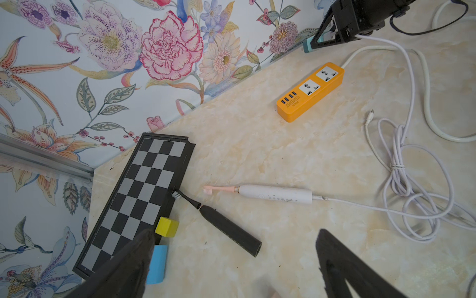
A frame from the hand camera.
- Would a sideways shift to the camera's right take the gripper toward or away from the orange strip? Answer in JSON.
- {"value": "toward"}
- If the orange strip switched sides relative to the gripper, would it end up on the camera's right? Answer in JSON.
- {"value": "no"}
